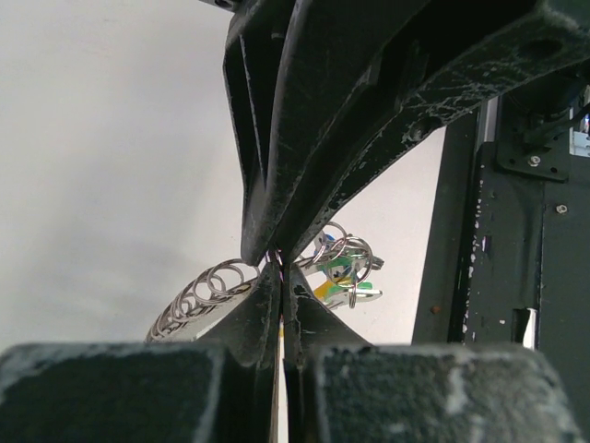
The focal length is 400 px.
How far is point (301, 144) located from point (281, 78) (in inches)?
0.76

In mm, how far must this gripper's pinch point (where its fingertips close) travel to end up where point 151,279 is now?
256

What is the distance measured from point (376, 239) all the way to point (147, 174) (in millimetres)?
243

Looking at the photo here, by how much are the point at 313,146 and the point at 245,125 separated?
0.050 meters

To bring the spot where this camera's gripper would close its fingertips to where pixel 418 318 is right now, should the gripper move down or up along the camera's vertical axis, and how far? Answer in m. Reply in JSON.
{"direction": "down", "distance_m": 0.068}

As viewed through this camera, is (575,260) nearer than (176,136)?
Yes

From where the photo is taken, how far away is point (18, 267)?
37.5 centimetres

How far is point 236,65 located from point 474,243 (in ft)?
1.007

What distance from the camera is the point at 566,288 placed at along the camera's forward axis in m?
0.351

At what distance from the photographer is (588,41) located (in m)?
0.076

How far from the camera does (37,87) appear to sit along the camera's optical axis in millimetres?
467

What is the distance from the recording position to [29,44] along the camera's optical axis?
19.52 inches

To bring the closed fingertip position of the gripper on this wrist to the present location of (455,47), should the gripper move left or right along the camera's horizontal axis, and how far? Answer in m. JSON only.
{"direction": "right", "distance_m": 0.037}

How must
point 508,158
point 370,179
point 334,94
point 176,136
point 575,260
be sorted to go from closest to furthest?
1. point 334,94
2. point 370,179
3. point 575,260
4. point 508,158
5. point 176,136

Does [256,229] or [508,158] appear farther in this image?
[508,158]

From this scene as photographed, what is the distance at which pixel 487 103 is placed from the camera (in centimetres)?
44.4

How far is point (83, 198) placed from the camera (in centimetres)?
40.4

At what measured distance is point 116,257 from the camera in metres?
0.377

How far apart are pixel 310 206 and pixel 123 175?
34.3cm

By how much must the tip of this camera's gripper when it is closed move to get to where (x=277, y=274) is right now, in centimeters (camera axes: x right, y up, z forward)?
(-0.1, 0.1, -2.1)

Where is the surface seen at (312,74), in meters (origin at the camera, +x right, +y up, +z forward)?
(0.004, 0.033, 0.090)

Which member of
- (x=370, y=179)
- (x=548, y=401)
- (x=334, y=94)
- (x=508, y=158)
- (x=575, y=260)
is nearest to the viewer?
(x=548, y=401)

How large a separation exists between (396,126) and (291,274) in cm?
5.5

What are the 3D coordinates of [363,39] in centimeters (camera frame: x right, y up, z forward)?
(1.4, 3.7, 8.1)

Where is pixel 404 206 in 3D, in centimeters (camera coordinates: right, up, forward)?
(10.7, 1.5, 39.3)

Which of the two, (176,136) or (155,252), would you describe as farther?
(176,136)

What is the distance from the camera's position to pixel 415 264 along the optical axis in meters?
0.369
